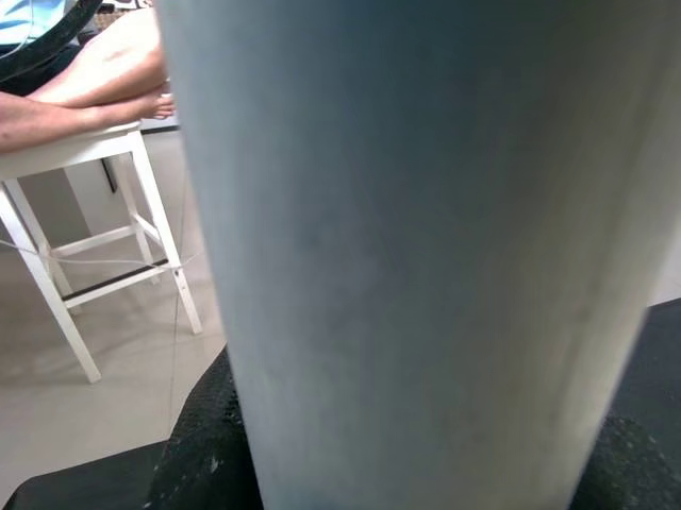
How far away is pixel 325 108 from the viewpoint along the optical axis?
0.144ft

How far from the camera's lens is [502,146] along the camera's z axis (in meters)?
0.04

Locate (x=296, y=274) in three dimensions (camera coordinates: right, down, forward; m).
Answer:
(-0.005, 0.003, 0.052)

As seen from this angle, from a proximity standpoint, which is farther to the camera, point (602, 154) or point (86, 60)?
point (86, 60)

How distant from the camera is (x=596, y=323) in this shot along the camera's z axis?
0.177ft

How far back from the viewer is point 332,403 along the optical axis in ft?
0.19

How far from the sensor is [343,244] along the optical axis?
0.160ft

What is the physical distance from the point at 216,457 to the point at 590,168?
0.198 ft

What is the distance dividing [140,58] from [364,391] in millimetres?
982

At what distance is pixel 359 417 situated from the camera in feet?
0.19

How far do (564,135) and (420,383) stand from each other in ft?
0.11

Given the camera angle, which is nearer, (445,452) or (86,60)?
(445,452)

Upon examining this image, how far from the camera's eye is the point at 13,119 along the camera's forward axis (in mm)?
769

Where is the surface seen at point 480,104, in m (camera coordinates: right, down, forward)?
(0.014, -0.014, 0.042)

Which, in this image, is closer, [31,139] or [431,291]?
[431,291]

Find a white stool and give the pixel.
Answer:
[76,213]

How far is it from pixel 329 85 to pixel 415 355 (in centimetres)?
3.3

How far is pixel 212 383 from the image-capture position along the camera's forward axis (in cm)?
7.1
